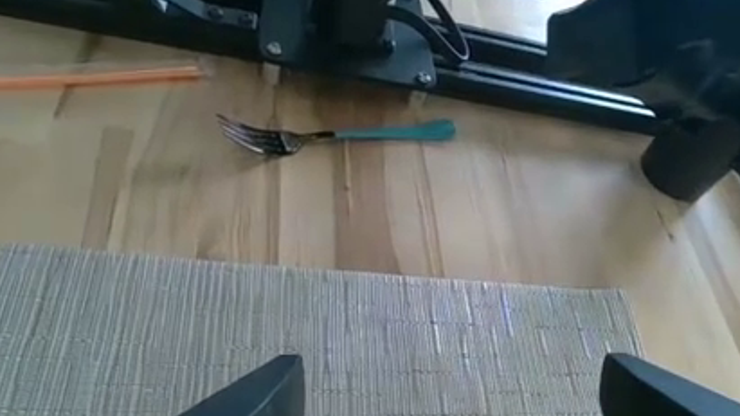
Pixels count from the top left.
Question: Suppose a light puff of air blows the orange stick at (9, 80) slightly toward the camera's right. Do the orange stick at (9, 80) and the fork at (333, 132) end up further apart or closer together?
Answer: closer together

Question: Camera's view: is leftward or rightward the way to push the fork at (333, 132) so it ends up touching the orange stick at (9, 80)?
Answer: leftward

